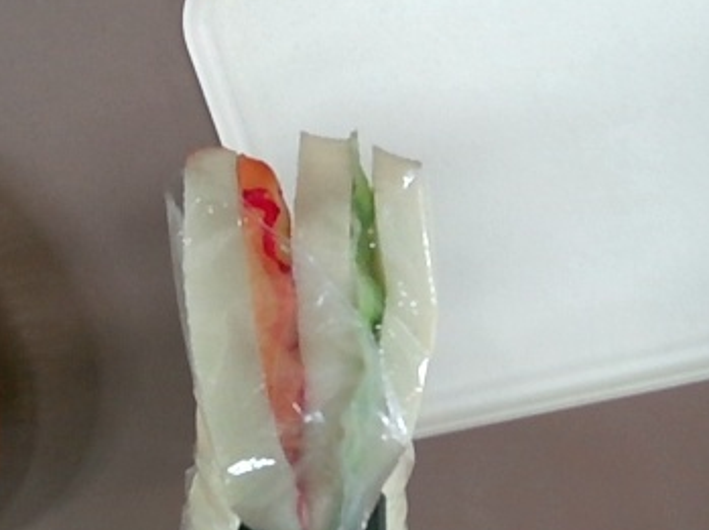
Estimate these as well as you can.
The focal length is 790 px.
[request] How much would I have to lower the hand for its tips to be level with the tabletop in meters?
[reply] 0.256
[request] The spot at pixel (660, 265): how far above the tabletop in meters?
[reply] 0.000
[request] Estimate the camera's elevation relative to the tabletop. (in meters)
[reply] 0.387
